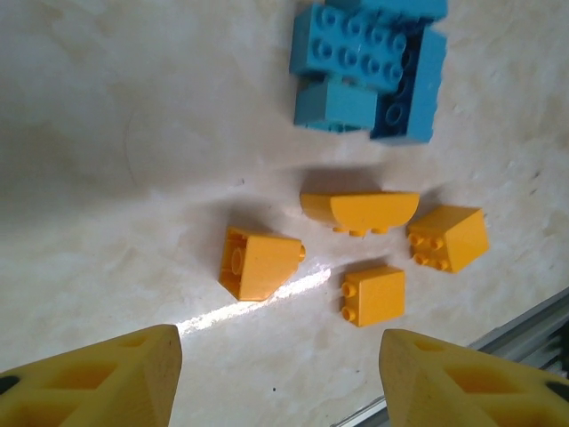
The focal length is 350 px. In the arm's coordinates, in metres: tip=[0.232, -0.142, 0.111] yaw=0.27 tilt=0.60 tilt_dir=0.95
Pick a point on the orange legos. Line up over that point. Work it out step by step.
Orange legos: pixel (258, 266)
Where the gripper would land: (190, 267)
Error right in the image ≈ 0.023 m
Error up in the image ≈ 0.005 m
Image right, in the arm's axes = (cos(yaw), sin(yaw)) = (cos(0.27), sin(0.27)) = (0.964, 0.267)
Image up, in the arm's axes = (-sin(yaw), cos(yaw)) = (-0.267, 0.964)
Move = error right × image right + error up × image up = 0.023 × (0.964, 0.267) + 0.005 × (-0.267, 0.964) = (0.021, 0.011) m
New position = tip + move = (0.232, -0.142) + (0.021, 0.011) = (0.253, -0.131) m
Distance to move = √(0.021² + 0.011²) = 0.024 m
Lined up before moving (within 0.02 m)? 0.024 ≥ 0.02, so no
